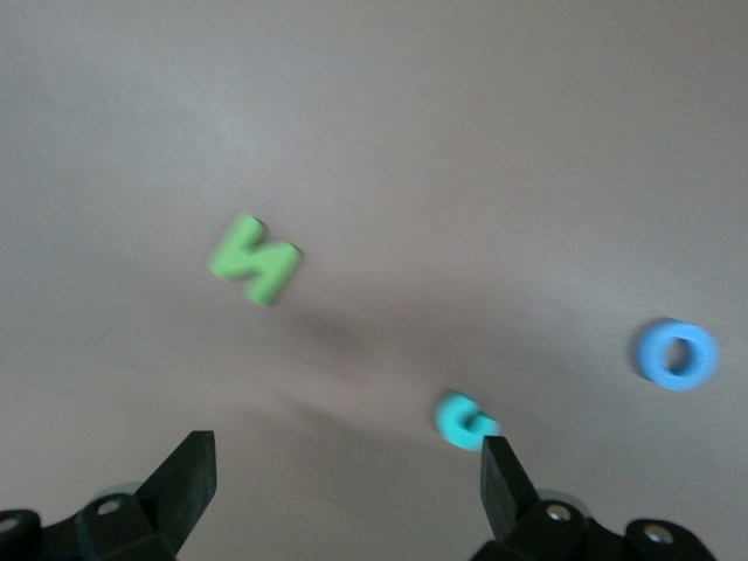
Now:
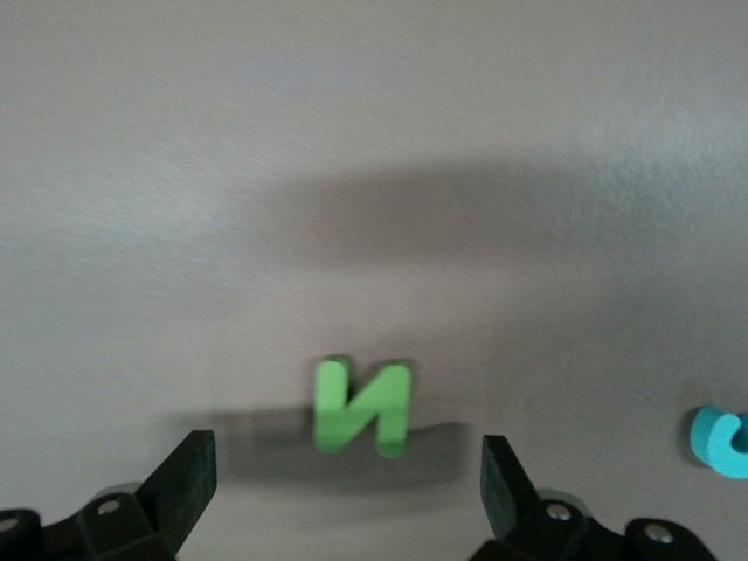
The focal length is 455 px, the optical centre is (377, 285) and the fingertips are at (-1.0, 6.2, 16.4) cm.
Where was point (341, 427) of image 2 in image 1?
[231, 262]
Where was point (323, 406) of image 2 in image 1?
[228, 240]
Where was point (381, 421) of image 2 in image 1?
[263, 278]
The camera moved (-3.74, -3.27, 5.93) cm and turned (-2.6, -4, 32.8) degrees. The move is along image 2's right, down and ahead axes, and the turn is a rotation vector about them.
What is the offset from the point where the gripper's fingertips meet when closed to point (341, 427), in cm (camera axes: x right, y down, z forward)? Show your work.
Same point in image 1: (231, 262)
Lens distortion: small
Without the rotation = (231, 262) rotated by (2.6, 4, -32.8) degrees = (269, 315)
Disparity in y = 315 - 427 = -112 px
Pixels from centre = 315 - 285 = 30 px
Depth = (focal length * move down - pixels from centre * move ahead) / disparity = (455 * (-3.27) - 30 * 5.93) / (-112) = (-1487.85 - 177.9) / (-112) = -1665.75 / (-112) = 14.9 cm
Right of the camera = (x - centre x) * depth / focal length = (341 - 377) * 14.9 / 455 = -1.2 cm
Down from the camera = (y - centre y) * depth / focal length = (427 - 285) * 14.9 / 455 = 4.7 cm
From the fingertips = (right, down, depth) - fingertips = (-1.2, 4.7, 14.9) - (-1.0, 6.2, 16.4) = (-0.2, -1.5, -1.5) cm
Between the fingers? maybe
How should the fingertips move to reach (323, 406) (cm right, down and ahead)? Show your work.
Same point in image 1: (228, 240)
Lens distortion: small
Without the rotation = (228, 240) rotated by (2.6, 4, -32.8) degrees = (254, 299)
Disparity in y = 299 - 406 = -107 px
Pixels from centre = 299 - 285 = 14 px
Depth = (focal length * move down - pixels from centre * move ahead) / disparity = (455 * (-3.27) - 14 * 5.93) / (-107) = (-1487.85 - 83.02) / (-107) = -1570.87 / (-107) = 14.7 cm
Right of the camera = (x - centre x) * depth / focal length = (323 - 377) * 14.7 / 455 = -1.7 cm
Down from the camera = (y - centre y) * depth / focal length = (406 - 285) * 14.7 / 455 = 3.9 cm
From the fingertips = (right, down, depth) - fingertips = (-1.7, 3.9, 14.7) - (-1.0, 6.2, 16.4) = (-0.7, -2.3, -1.7) cm
Between the fingers? no
